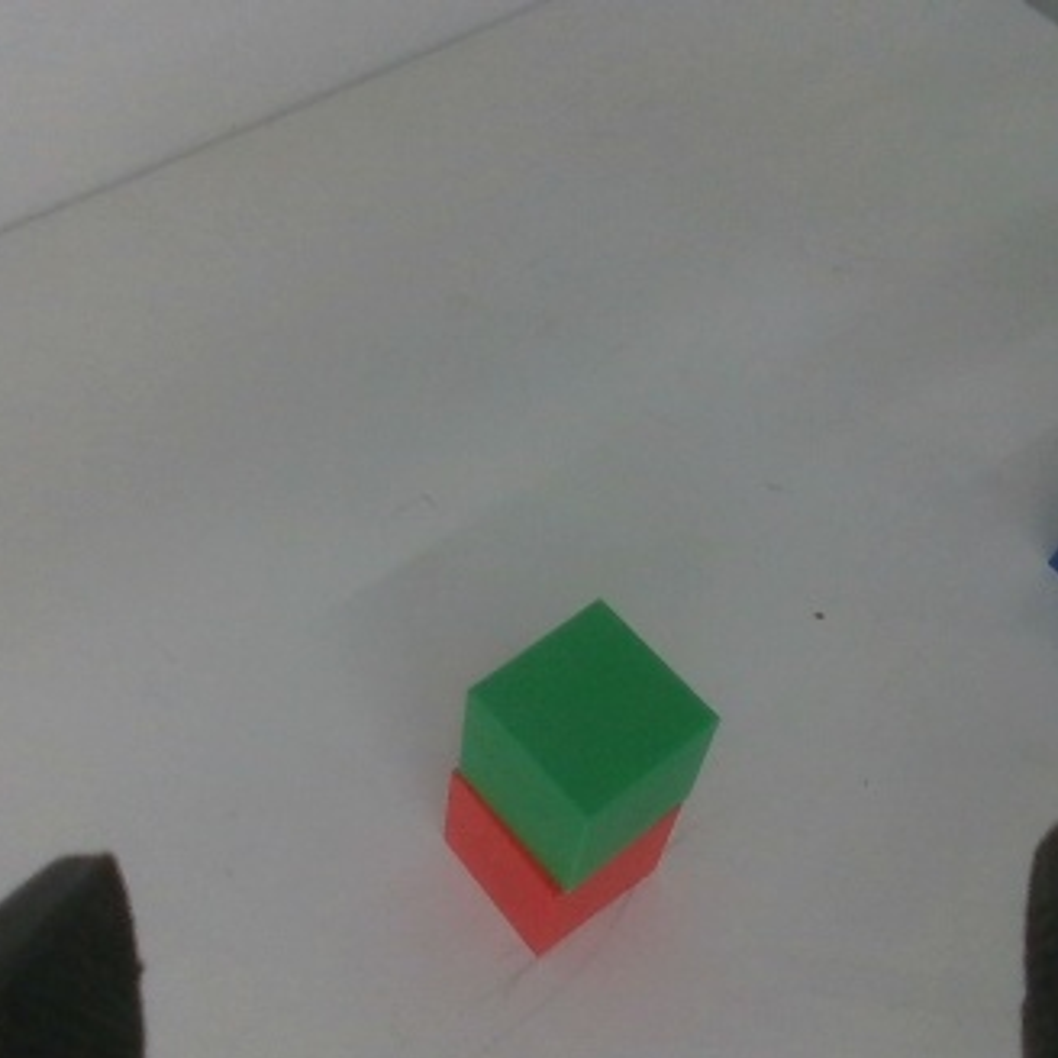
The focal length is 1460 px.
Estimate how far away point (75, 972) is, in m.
0.105
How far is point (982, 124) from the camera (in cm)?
74.4
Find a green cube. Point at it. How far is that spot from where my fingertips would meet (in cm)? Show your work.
Where the fingertips would meet: at (593, 961), depth ≈ 11.9 cm
Green cube: at (591, 727), depth ≈ 39.2 cm
Forward = object depth - fingertip depth = 39.2 - 11.9 = 27.3 cm
Right of the fingertips ≈ 0.9 cm
Down from the fingertips ≈ 0.8 cm
Straight-line distance = √(forward² + right² + down²) = √(27.3² + 0.9² + 0.8²) = 27.3 cm
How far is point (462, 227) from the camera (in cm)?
68.1
